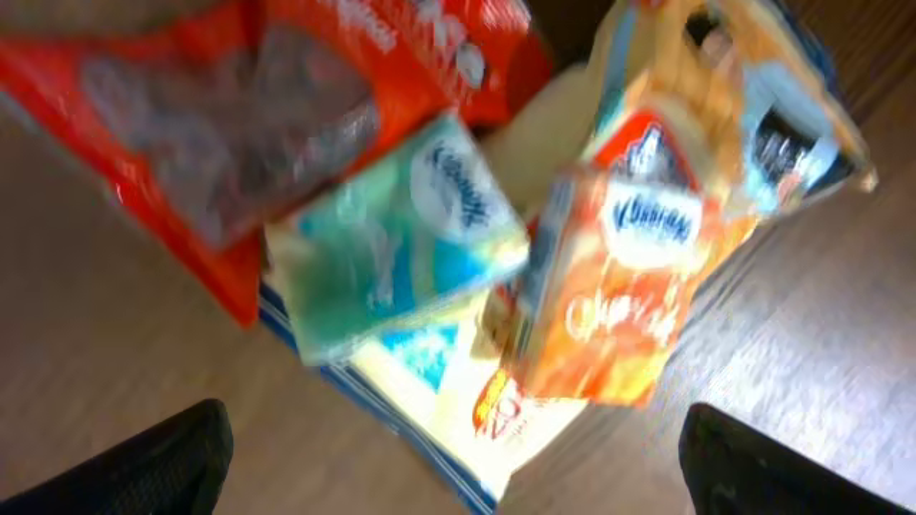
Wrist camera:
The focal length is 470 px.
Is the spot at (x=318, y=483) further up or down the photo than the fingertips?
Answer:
Down.
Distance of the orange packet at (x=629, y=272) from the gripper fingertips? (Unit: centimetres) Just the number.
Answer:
7.8
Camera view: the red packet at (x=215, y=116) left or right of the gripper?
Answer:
left
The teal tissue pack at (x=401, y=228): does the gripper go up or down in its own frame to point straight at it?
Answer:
up
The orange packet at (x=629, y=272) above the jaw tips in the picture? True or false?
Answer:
True.
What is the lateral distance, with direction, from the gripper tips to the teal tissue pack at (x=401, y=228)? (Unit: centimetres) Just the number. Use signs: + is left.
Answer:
1.6
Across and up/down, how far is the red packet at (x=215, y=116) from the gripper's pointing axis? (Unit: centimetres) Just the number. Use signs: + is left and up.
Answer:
(7.2, 5.2)
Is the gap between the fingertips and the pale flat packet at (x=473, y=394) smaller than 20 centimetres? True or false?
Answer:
True.
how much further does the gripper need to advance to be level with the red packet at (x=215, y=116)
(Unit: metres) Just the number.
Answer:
0.070
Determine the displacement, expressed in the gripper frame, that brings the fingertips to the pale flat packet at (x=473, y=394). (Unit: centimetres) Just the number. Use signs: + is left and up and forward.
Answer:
(-0.7, -5.0, 6.6)
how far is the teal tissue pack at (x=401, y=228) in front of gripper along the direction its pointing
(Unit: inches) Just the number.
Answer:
2.4
